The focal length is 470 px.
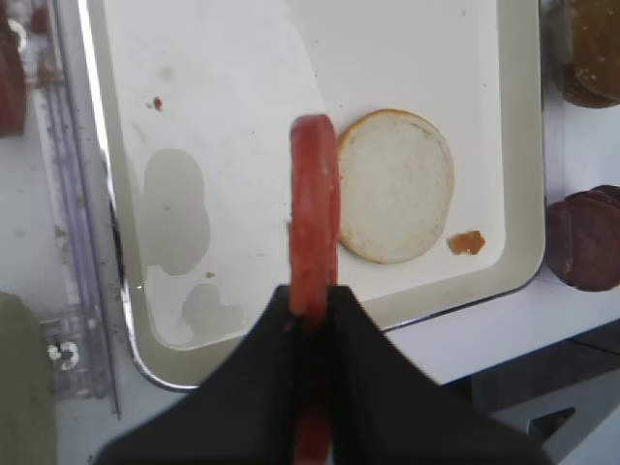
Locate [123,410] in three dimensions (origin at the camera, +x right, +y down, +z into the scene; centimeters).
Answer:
(-8.9, 9.5, 22.7)

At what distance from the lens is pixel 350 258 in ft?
0.90

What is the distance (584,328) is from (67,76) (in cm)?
39.3

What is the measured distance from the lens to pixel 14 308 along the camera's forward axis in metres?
0.17

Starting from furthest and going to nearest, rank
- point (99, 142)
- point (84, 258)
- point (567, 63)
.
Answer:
1. point (567, 63)
2. point (84, 258)
3. point (99, 142)

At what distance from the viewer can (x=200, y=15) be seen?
0.748 feet

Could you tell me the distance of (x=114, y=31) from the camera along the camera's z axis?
0.21m

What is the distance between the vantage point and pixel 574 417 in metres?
0.41

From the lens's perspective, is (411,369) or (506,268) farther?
(506,268)

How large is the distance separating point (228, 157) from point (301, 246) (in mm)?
142

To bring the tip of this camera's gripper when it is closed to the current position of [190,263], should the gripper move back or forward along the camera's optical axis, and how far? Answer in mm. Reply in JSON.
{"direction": "forward", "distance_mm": 114}

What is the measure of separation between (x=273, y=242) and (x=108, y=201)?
8.3 centimetres

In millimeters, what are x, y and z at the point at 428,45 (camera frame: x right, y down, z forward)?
(70, -98, 284)

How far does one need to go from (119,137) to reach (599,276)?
0.28 m

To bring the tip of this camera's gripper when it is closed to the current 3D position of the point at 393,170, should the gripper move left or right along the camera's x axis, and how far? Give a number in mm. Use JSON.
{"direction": "right", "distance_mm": 45}

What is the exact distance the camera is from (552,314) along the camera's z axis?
355 mm

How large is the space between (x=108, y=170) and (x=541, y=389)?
0.43 m

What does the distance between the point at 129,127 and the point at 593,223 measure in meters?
0.27

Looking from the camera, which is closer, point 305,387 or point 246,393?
point 246,393

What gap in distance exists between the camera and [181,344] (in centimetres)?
23.6

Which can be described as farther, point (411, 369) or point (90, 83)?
point (90, 83)

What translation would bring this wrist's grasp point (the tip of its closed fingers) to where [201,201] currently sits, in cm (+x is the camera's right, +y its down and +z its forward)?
(-5.6, -3.2, 11.4)

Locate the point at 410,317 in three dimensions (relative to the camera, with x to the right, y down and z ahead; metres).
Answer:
(0.056, 0.061, 0.270)

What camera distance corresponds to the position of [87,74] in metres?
0.21

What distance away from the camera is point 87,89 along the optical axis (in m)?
0.21

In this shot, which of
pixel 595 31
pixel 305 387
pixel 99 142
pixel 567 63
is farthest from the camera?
pixel 567 63

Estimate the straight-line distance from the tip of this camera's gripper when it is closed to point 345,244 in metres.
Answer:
0.14
